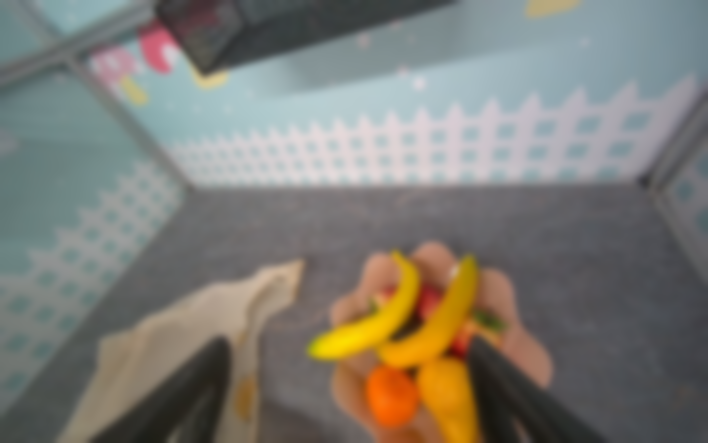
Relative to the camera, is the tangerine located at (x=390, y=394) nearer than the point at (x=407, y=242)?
Yes

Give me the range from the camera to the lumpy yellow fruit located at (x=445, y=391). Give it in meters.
About 0.265 metres

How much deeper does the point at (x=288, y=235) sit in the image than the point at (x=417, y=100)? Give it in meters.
About 0.105 metres

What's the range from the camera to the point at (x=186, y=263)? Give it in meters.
About 0.616 metres

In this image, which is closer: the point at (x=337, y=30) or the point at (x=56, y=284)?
The point at (x=337, y=30)

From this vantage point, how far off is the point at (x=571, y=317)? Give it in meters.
About 0.338 metres

